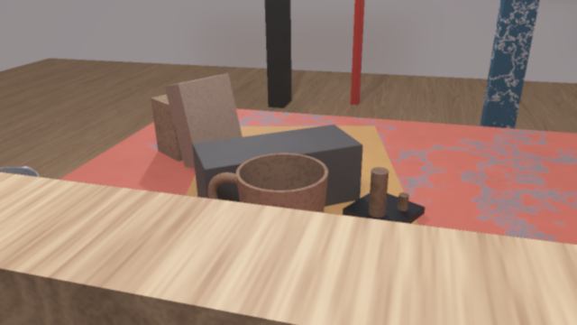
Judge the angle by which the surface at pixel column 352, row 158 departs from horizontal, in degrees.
90 deg

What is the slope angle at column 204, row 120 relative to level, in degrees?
75 deg

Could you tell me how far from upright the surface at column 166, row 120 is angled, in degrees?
0 deg

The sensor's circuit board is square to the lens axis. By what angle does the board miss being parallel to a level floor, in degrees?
66 deg

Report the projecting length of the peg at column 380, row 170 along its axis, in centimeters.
5 cm

